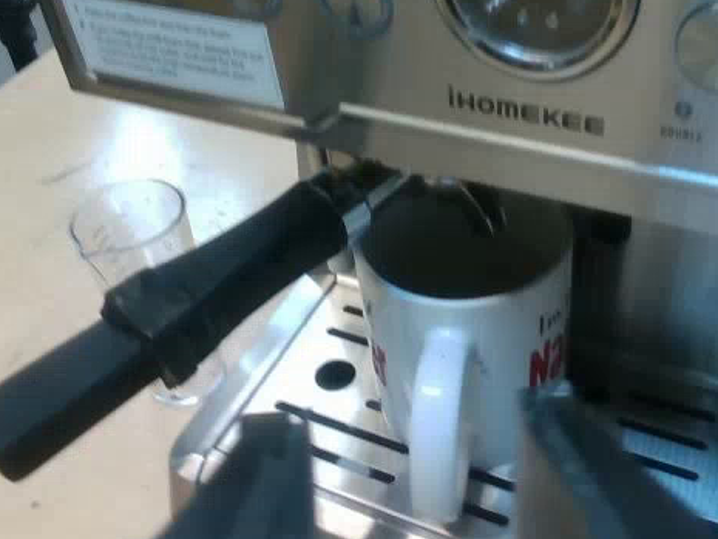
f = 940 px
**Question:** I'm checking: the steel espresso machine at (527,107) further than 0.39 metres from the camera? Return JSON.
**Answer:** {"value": false}

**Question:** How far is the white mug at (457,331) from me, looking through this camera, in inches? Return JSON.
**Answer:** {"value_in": 12.7}

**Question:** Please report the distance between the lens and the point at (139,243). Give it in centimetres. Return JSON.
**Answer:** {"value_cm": 42.0}

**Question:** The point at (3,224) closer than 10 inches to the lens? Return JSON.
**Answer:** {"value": false}

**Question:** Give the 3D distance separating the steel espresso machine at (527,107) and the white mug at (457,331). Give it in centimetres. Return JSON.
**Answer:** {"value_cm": 11.9}

